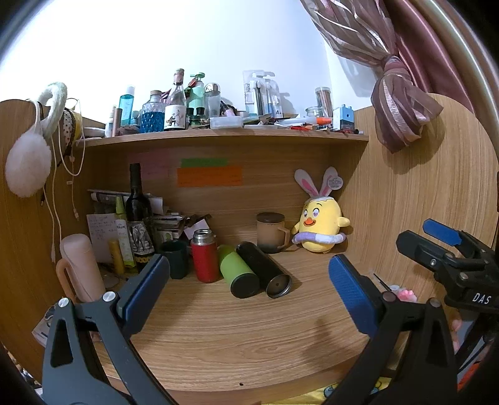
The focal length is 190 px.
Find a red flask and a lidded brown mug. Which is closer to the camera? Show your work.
Red flask: pixel (204, 255), depth ≈ 41.8 cm
Lidded brown mug: pixel (271, 232), depth ≈ 57.1 cm
Depths: 41.8 < 57.1
Answer: red flask
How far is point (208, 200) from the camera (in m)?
0.612
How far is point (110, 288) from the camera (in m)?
0.350
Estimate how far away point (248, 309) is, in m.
0.345
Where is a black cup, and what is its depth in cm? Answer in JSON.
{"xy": [264, 269], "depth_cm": 40.5}
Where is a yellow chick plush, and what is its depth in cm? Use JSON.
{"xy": [321, 227], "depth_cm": 53.3}
